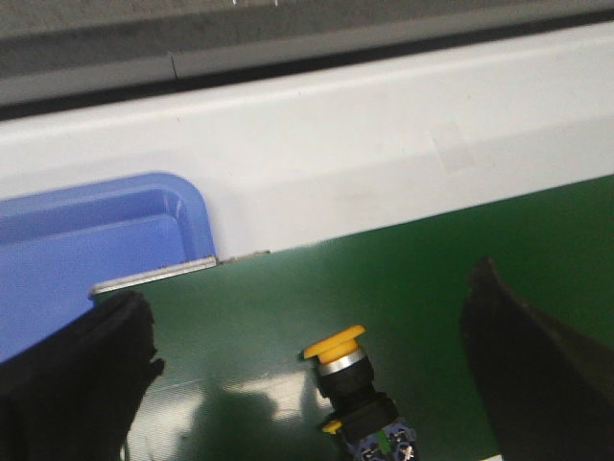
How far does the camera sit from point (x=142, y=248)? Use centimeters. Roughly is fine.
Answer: 36
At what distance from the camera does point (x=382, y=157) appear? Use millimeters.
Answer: 413
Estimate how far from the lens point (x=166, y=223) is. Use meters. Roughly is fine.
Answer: 0.36
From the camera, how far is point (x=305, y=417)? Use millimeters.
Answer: 270
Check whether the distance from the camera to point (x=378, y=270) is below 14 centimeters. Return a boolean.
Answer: False
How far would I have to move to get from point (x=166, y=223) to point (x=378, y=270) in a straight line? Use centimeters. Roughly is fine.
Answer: 17
